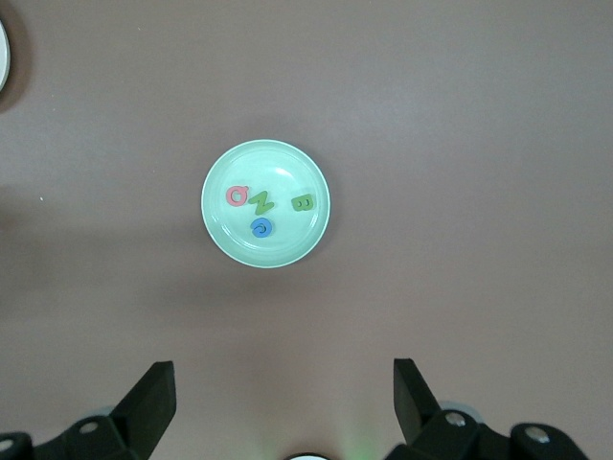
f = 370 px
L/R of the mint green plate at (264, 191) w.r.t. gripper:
Left.
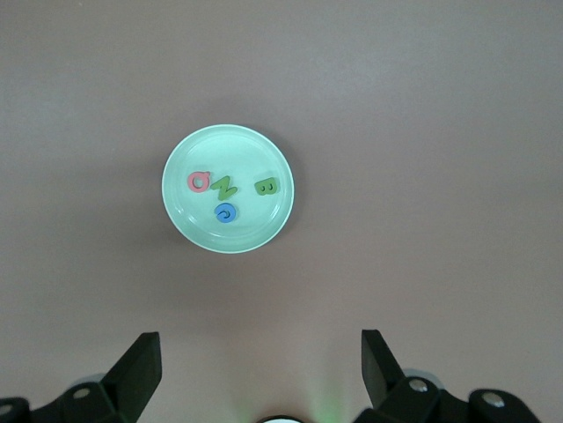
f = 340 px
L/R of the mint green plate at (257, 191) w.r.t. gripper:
Left.
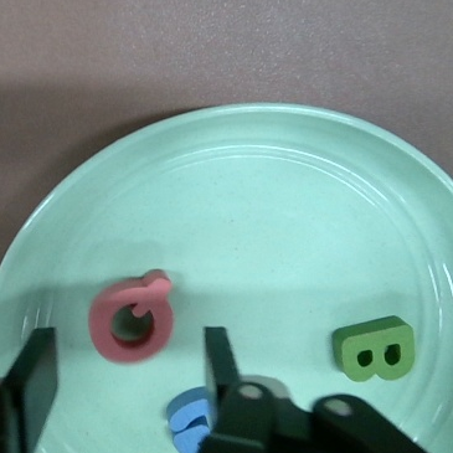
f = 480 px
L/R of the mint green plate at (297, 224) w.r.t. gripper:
Right.
